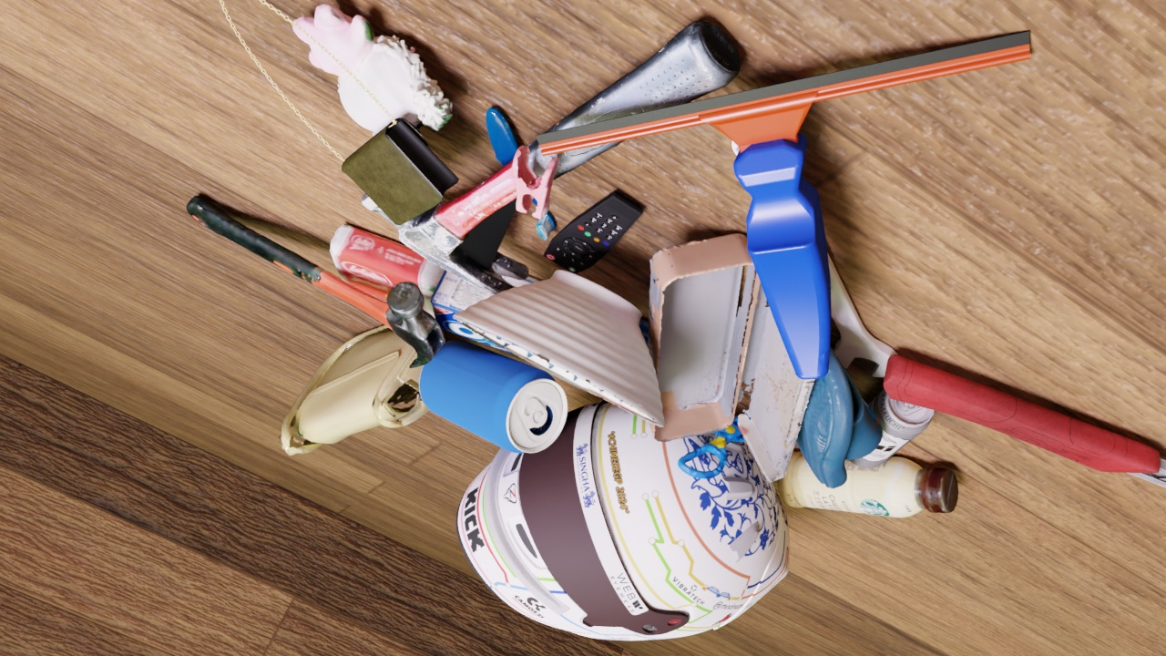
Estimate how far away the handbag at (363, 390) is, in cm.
93.6
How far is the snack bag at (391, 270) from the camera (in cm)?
81.0
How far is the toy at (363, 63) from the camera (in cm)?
54.9
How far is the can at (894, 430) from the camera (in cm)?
69.9
